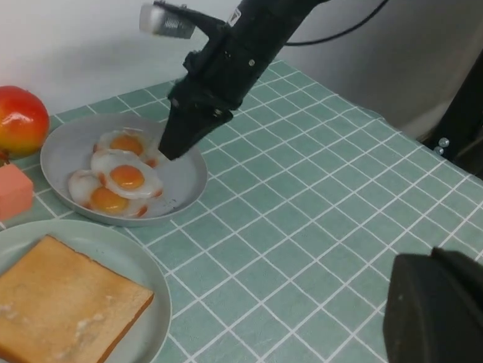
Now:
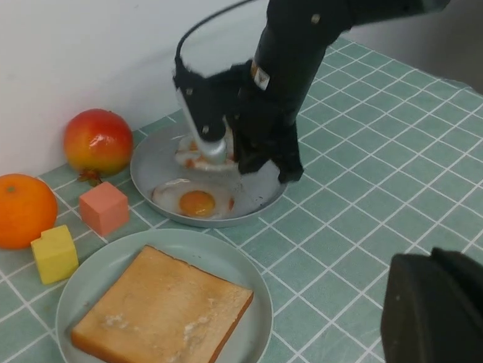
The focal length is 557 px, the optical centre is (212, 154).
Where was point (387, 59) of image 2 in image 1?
[311, 81]
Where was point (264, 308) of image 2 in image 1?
[162, 310]
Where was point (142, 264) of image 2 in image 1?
[41, 254]
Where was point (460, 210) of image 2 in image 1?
[361, 232]
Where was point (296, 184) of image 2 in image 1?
[211, 190]
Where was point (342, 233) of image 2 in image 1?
[249, 243]
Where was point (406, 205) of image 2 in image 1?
[313, 222]
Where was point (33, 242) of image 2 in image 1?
out of view
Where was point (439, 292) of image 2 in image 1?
on the gripper
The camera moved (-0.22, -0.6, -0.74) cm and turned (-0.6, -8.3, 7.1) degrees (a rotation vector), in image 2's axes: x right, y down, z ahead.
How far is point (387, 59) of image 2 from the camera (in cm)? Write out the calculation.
In image 1: (311, 81)
Lens distortion: small
Without the rotation = (311, 81) rotated by (0.6, 8.3, -7.1) degrees = (386, 55)
Shift in y = 55 - 59 = -4 px, too small to triangulate
Depth ~ 98.1 cm
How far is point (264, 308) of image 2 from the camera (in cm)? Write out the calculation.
In image 1: (162, 310)
Lens distortion: small
Without the rotation = (162, 310) rotated by (0.6, 8.3, -7.1) degrees = (262, 304)
Shift in y = 304 - 308 = -4 px, too small to triangulate
Depth ~ 51.6 cm
